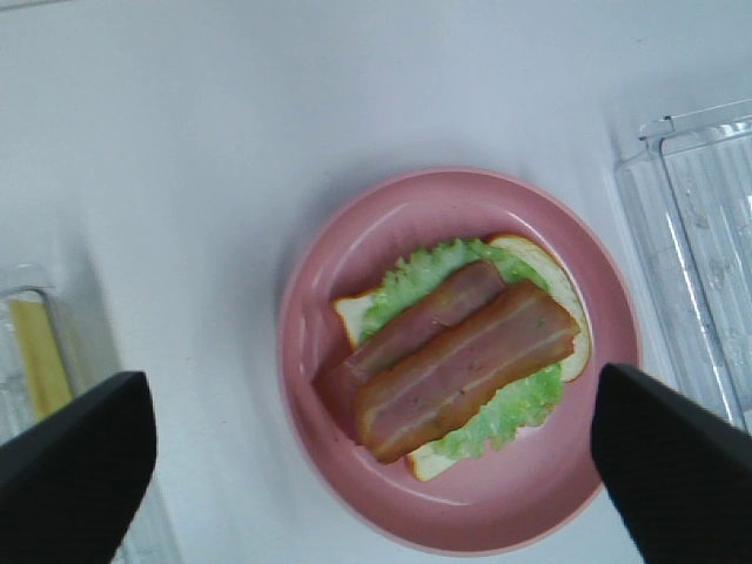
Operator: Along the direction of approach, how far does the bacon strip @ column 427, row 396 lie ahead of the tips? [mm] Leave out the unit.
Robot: 154
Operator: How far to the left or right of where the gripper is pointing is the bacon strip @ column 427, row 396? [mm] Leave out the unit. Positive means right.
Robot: 30
